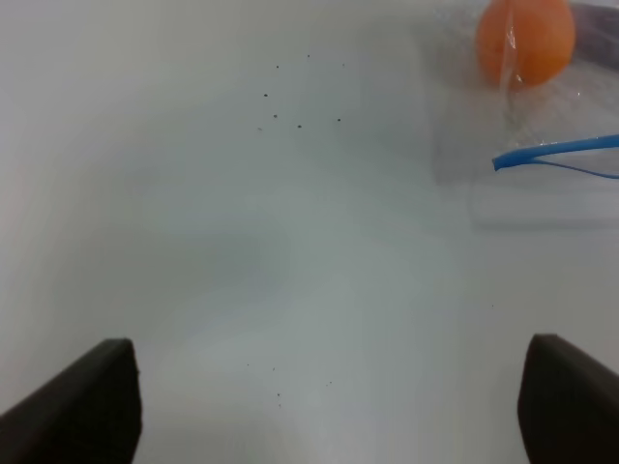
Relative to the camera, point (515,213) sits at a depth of 453 millimeters.
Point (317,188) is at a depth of 477 millimeters.
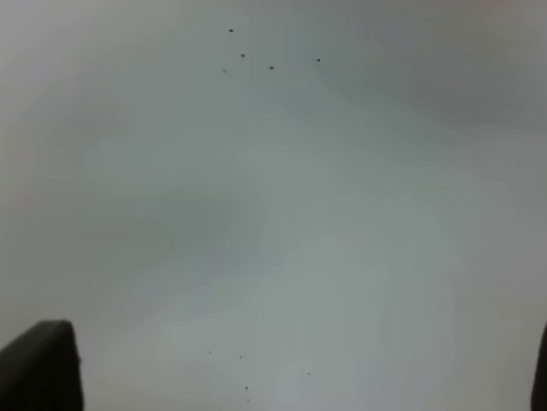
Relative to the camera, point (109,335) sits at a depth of 398 millimeters.
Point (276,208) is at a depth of 444 millimeters.
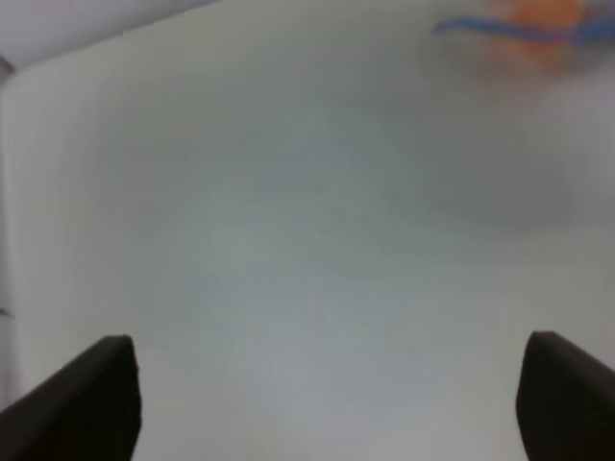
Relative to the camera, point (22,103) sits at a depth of 680 millimeters.
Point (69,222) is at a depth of 580 millimeters.
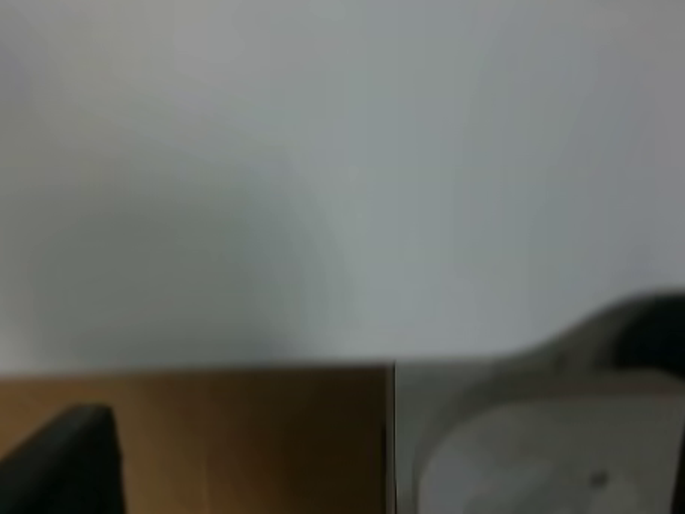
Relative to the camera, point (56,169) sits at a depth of 301 millimeters.
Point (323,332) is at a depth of 313 millimeters.
